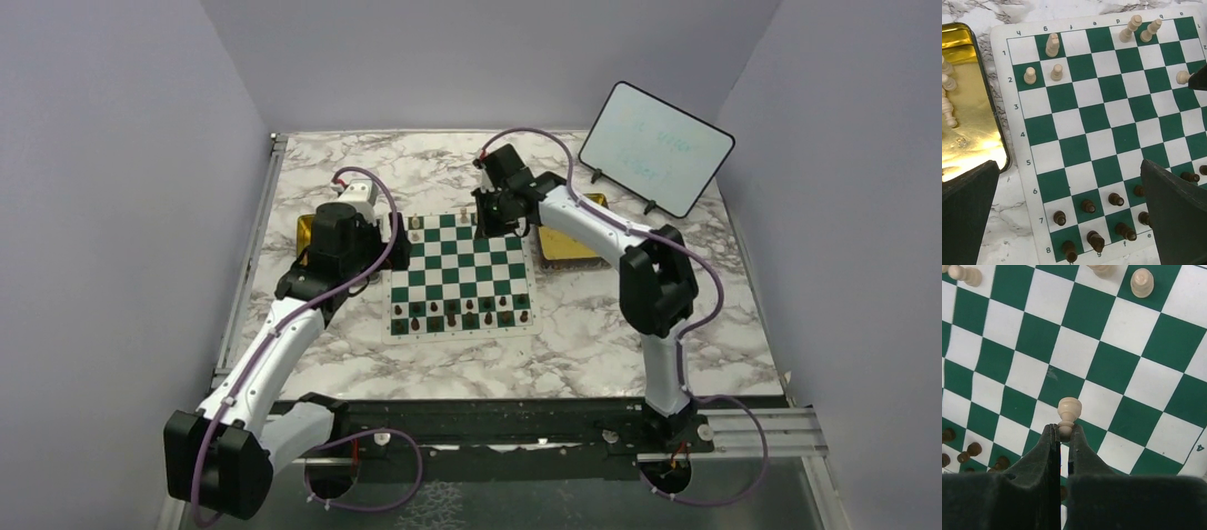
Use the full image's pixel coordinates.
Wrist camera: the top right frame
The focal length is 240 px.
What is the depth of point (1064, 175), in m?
0.310
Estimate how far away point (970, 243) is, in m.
0.110
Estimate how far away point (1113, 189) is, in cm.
32.2
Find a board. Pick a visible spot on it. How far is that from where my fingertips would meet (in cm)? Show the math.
Where the fingertips would meet: pixel (1068, 165), depth ≈ 14.9 cm
Board: pixel (1104, 127), depth ≈ 33.0 cm
Ahead = object depth - fingertip depth = 33.0 - 14.9 = 18.1 cm
Right of the fingertips ≈ 3.9 cm
Down from the fingertips ≈ -3.0 cm
Straight-line distance = √(ahead² + right² + down²) = √(18.1² + 3.9² + (-3.0)²) = 18.8 cm
